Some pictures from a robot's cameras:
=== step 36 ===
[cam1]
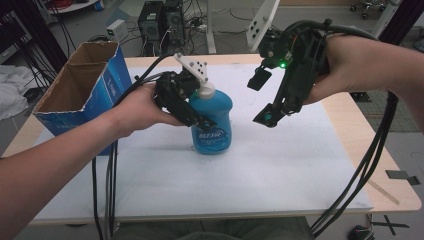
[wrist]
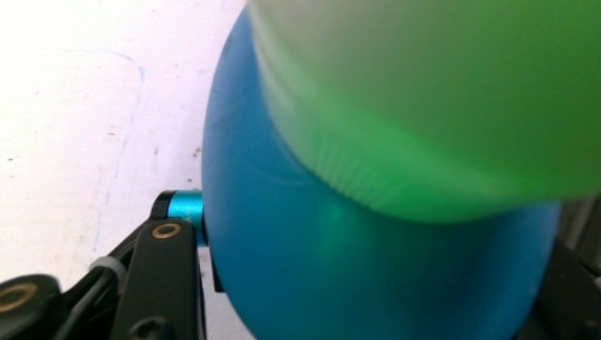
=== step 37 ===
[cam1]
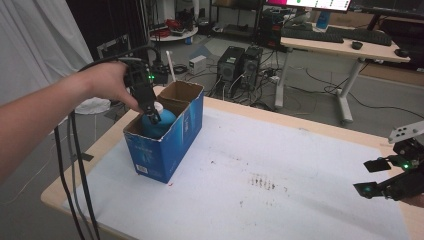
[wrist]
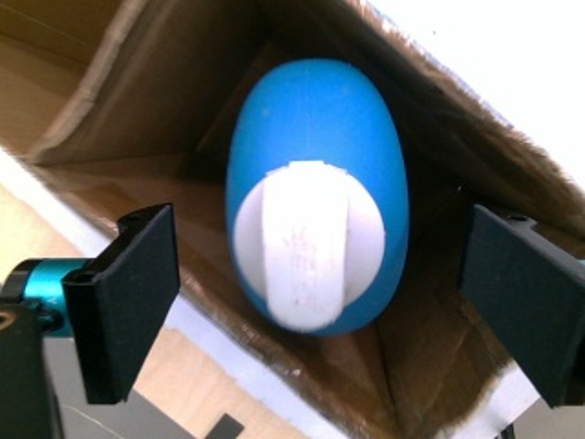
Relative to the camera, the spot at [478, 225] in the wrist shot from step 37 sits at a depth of 0.10 m.
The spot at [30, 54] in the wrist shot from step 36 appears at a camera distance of 0.26 m.
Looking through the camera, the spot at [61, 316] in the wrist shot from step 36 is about 0.06 m away.
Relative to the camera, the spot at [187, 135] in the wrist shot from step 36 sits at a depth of 0.24 m.
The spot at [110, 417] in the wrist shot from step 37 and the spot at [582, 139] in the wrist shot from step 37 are 1.40 m apart.
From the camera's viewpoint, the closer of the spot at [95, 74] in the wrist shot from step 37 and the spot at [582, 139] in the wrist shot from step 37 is the spot at [95, 74] in the wrist shot from step 37.
